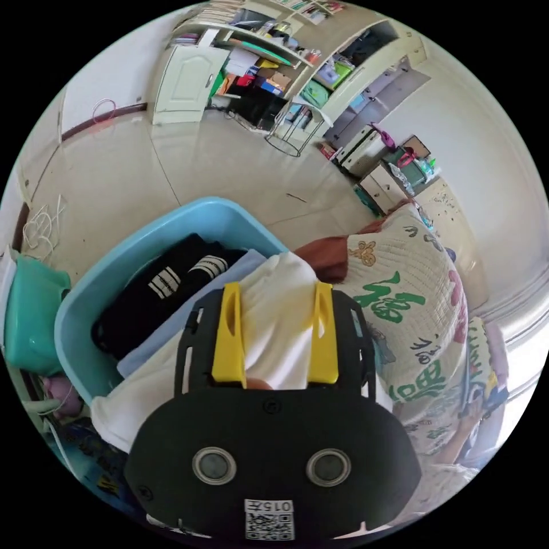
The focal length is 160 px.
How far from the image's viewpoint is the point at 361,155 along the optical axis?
7.490 ft

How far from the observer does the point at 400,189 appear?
6.696 feet
